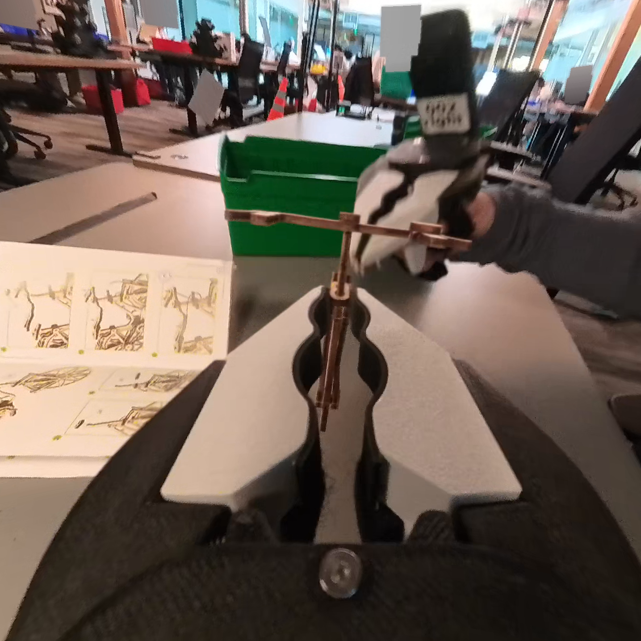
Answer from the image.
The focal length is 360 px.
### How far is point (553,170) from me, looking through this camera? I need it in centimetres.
119.3 centimetres

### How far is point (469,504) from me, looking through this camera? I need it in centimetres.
6.1 centimetres

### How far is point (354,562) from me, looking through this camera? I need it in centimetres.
5.1 centimetres

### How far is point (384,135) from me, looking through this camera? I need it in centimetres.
140.2 centimetres

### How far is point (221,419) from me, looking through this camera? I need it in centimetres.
8.0 centimetres

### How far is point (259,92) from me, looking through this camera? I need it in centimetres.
457.0 centimetres

